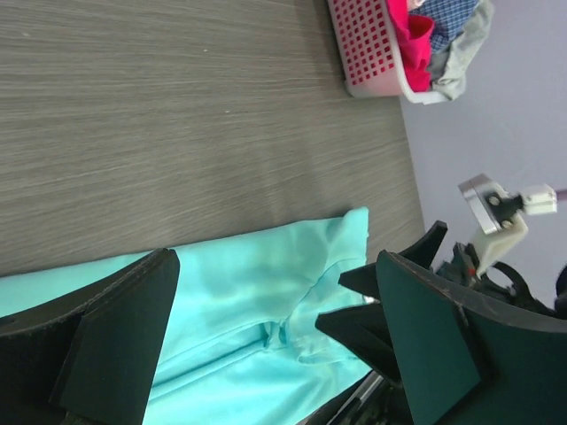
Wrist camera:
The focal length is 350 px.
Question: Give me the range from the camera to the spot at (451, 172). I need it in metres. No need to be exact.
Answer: 0.66 m

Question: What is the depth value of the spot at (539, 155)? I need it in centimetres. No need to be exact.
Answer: 57 cm

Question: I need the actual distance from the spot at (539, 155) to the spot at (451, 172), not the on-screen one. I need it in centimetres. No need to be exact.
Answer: 14 cm

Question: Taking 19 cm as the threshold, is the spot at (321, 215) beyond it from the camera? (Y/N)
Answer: Y

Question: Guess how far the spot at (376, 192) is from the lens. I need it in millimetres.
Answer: 568 mm

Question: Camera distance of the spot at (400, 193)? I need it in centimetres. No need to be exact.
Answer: 62 cm

